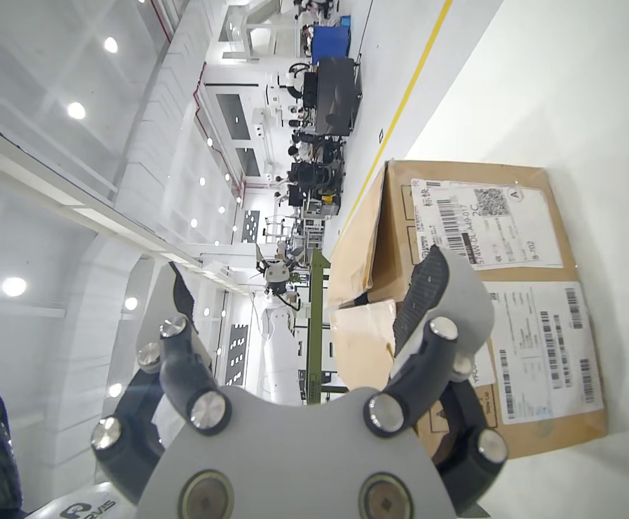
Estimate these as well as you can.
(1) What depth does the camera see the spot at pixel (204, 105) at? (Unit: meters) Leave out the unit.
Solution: 6.12
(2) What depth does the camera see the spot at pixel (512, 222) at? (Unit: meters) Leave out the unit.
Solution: 0.20
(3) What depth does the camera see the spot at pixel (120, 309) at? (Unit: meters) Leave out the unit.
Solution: 4.57
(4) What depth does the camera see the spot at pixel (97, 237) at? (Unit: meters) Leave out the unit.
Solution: 4.18
